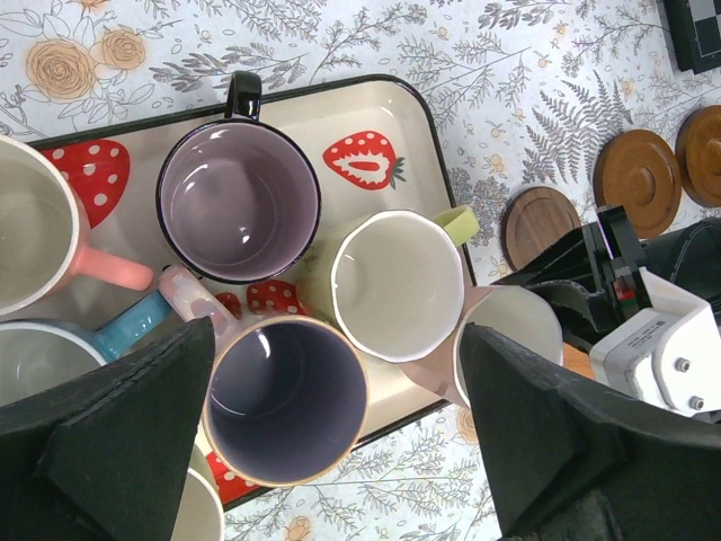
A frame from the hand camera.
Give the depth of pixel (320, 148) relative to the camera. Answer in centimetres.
36.8 cm
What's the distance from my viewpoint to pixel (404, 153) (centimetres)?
39.4 cm
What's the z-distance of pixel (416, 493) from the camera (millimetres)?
404 mm
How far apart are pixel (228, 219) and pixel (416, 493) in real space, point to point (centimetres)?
27.1 cm
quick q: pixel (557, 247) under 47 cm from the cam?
Yes
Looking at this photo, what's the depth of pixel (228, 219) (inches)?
13.4 in
